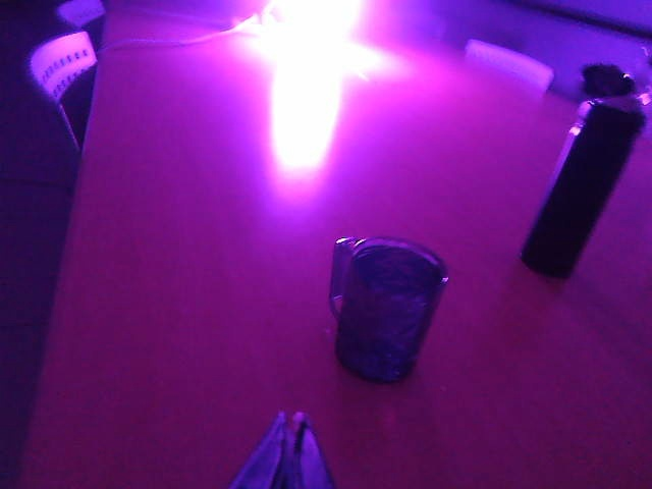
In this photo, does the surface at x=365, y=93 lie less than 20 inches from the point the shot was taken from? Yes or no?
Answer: No.
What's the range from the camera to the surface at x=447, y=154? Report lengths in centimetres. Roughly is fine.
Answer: 88 centimetres.
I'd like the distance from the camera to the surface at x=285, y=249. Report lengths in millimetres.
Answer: 521 millimetres.
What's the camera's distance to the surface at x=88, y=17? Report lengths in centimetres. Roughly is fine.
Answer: 131 centimetres.
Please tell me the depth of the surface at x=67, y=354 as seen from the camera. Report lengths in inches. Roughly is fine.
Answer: 14 inches.
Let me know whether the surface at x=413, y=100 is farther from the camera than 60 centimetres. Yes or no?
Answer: Yes.
